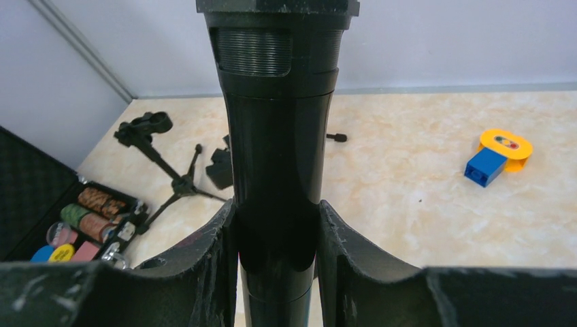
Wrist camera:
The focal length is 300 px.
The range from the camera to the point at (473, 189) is 410 mm.
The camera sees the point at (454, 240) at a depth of 379 mm.
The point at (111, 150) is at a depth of 756 mm.
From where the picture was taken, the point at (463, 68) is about 520 mm away.
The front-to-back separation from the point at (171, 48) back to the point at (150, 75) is 109 mm.
